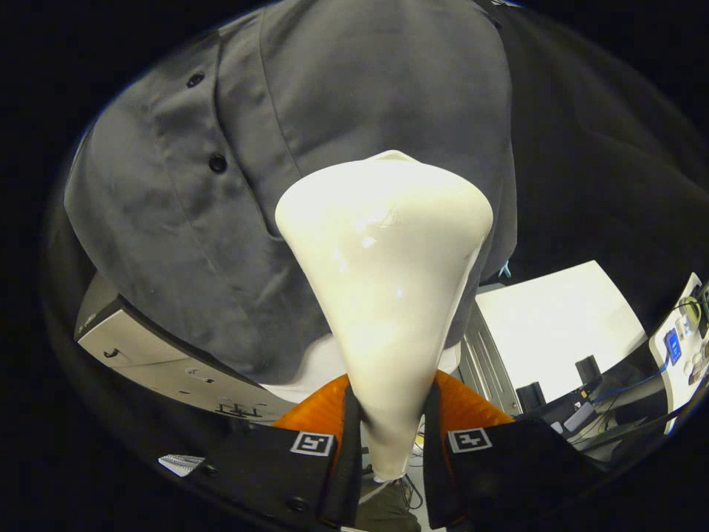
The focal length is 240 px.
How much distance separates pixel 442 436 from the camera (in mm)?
67

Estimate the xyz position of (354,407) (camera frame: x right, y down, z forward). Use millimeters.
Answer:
(-3, 82, 100)

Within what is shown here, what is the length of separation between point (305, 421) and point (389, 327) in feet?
0.22

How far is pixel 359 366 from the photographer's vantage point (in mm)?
109

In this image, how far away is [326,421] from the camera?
3.41 inches

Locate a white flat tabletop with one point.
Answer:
[555, 325]

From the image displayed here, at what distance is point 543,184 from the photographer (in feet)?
2.17

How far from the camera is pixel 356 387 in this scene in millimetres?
112

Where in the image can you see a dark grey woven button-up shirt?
[208,244]

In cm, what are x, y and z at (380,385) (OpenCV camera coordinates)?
(1.1, 6.7, 10.2)

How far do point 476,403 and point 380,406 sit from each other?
0.161 feet

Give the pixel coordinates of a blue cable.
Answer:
(645,380)

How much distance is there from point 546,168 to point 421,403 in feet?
3.32

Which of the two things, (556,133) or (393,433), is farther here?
(556,133)

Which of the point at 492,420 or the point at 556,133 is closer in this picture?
the point at 492,420

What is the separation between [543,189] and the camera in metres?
0.68

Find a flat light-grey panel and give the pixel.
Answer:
[156,362]

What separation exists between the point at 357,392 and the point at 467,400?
5.8 centimetres

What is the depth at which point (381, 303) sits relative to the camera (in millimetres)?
103

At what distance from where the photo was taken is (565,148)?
1.614ft

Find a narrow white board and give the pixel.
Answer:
[681,340]

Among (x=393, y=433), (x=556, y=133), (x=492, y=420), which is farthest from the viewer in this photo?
(x=556, y=133)
